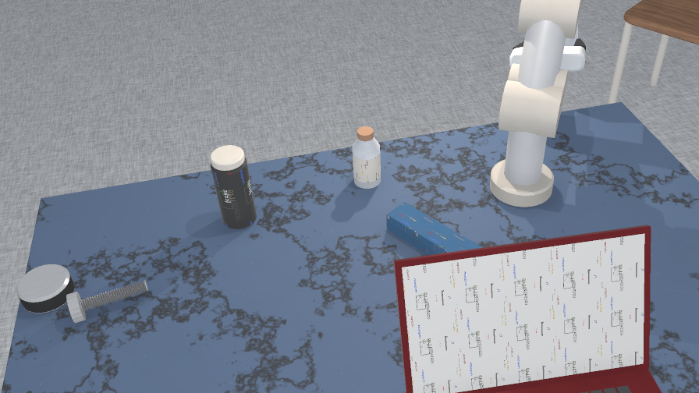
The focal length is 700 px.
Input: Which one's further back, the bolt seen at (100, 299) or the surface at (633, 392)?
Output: The bolt seen at (100, 299)
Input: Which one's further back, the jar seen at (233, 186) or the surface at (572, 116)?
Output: The surface at (572, 116)
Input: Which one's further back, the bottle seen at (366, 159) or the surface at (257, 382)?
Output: The bottle seen at (366, 159)
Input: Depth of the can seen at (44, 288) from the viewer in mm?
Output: 1143 mm
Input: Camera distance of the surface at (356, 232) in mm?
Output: 1259 mm
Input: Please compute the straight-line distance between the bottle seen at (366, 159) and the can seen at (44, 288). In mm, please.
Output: 595 mm
